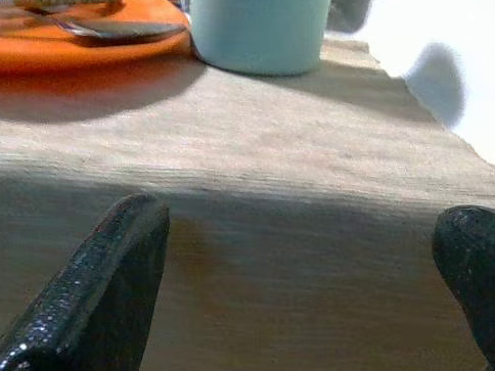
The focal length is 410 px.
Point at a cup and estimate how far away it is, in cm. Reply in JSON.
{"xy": [261, 11], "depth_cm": 20.9}
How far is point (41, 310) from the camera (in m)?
0.06
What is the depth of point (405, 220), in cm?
12.3
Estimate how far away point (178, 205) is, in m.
0.12
